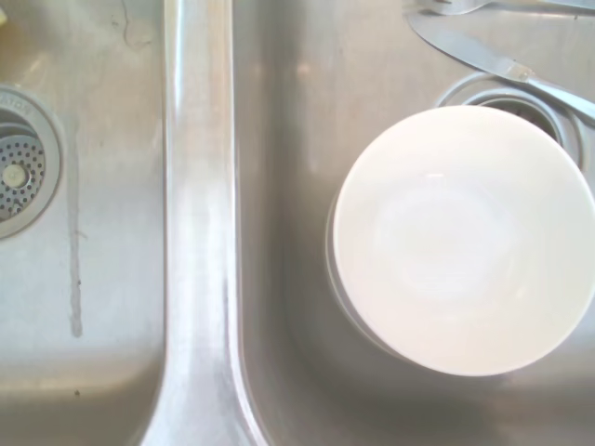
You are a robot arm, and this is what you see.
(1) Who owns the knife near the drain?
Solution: I can't tell who owns the knife from the photo.
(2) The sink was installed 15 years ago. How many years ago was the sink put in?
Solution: 15 years ago
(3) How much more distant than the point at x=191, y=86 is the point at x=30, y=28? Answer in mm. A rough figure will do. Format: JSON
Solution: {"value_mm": 176}
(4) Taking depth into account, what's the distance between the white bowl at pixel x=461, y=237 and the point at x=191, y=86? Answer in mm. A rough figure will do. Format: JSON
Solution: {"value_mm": 176}
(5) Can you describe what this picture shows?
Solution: It shows a metal double sink from above, with round white dishes stacked on the right, some cutlery near them, and a drain strainer on the left.
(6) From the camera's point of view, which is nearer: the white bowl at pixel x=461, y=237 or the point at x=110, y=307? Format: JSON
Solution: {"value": "white bowl at pixel x=461, y=237"}
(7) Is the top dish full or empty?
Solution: The top dish looks empty.
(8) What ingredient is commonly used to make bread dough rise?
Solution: Yeast
